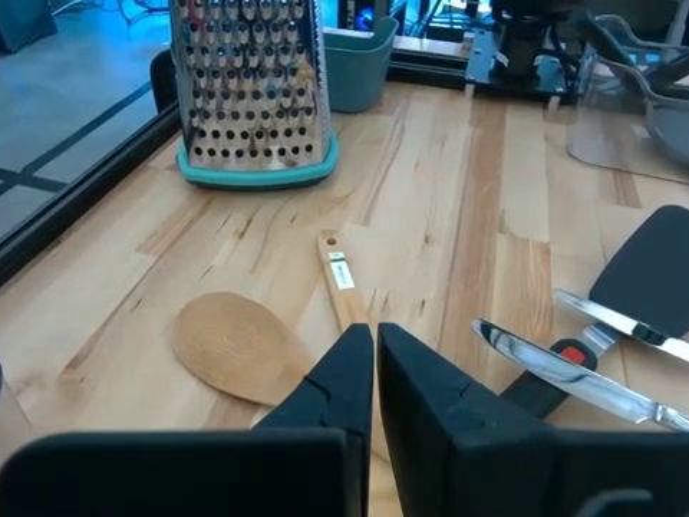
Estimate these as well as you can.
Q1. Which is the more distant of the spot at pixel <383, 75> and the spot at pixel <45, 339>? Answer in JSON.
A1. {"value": "spot at pixel <383, 75>"}

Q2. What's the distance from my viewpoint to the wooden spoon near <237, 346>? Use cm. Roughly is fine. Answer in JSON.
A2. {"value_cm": 30}

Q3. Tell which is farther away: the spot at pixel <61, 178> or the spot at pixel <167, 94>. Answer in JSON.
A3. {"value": "spot at pixel <61, 178>"}

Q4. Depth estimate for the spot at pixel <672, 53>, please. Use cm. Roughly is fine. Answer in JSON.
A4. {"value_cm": 56}

